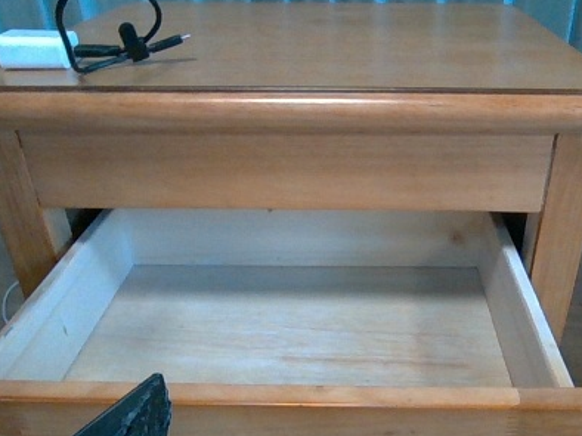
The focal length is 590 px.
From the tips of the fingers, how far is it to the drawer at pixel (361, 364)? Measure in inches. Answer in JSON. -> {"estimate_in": 13.9}
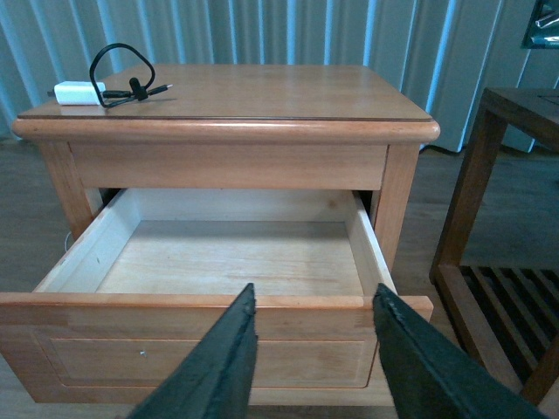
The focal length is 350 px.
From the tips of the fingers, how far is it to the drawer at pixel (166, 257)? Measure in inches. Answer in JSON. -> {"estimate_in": 16.3}
